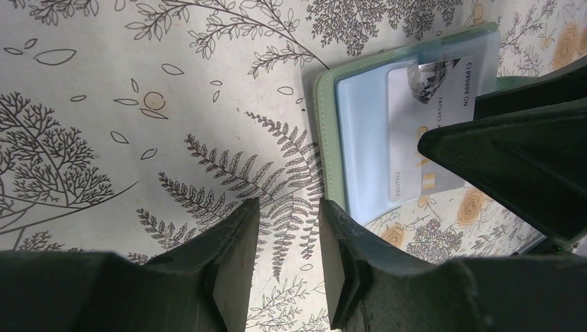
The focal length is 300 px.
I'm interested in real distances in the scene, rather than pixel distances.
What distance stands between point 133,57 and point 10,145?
0.049 metres

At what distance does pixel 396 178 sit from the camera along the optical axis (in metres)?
0.191

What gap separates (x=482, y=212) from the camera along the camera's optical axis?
290 mm

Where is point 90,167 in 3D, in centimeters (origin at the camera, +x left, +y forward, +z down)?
(7.7, 11.1, -0.1)

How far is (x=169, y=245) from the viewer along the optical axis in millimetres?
136

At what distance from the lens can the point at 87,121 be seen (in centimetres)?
10.6

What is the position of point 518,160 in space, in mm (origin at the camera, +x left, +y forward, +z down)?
(-106, 139, -4)

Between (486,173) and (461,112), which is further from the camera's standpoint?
(461,112)

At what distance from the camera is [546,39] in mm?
254

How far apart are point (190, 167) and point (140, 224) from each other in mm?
32

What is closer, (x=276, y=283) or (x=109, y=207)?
(x=109, y=207)

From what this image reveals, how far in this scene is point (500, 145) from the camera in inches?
5.53

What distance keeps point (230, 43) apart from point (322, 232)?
9.0cm

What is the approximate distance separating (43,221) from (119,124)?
0.147 feet

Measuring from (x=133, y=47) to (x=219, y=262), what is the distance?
0.086m

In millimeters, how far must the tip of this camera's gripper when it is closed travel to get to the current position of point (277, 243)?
31

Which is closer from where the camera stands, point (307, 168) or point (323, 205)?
point (323, 205)

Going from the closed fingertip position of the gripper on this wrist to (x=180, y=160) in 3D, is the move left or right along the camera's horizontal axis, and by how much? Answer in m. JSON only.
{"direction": "left", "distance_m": 0.047}

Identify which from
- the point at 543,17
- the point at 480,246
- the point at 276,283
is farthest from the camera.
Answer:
the point at 480,246

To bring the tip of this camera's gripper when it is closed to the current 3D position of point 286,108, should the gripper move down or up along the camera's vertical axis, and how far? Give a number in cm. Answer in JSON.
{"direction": "up", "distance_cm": 4.9}

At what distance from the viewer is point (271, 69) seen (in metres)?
0.136

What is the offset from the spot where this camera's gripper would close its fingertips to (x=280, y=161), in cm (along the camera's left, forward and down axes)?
(0.5, 0.4, -2.3)

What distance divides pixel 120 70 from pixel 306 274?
0.149m

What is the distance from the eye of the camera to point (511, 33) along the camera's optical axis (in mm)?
225

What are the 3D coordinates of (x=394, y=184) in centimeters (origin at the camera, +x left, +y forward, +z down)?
(-6.5, 19.3, 1.0)

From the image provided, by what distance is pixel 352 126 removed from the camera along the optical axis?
162 millimetres

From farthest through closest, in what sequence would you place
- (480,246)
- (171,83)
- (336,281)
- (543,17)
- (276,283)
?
(480,246) → (543,17) → (276,283) → (171,83) → (336,281)
